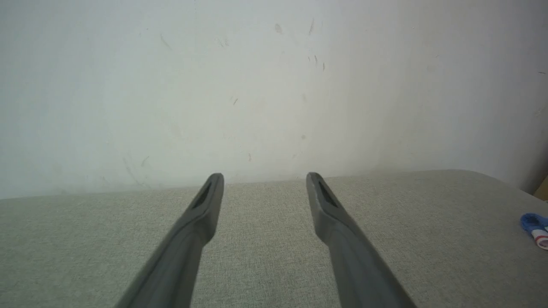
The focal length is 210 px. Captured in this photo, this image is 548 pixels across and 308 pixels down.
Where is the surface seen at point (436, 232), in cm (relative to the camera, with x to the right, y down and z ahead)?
(20.3, 10.4, 25.4)

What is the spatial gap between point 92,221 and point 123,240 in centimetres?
7.6

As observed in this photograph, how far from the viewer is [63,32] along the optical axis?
32.6cm

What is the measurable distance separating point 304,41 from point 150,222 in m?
0.392

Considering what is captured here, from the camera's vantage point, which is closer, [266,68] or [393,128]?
[266,68]

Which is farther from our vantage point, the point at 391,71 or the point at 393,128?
the point at 393,128

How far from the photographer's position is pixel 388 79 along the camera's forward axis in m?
0.465

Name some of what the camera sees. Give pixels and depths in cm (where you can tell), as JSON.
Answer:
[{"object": "garment", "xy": [534, 226]}, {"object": "white wall", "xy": [257, 86], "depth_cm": 42.2}]

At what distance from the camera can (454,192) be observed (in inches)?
13.36

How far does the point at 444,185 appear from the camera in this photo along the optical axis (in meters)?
0.363

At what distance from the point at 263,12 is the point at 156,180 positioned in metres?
0.419

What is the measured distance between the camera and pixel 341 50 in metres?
0.418

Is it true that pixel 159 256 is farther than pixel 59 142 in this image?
No

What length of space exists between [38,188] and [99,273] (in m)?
0.437

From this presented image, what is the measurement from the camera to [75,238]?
0.238 metres

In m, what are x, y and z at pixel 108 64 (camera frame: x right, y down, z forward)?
(-0.287, -0.148, 0.360)

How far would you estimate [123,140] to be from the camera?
16.98 inches

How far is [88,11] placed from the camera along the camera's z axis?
0.320 meters
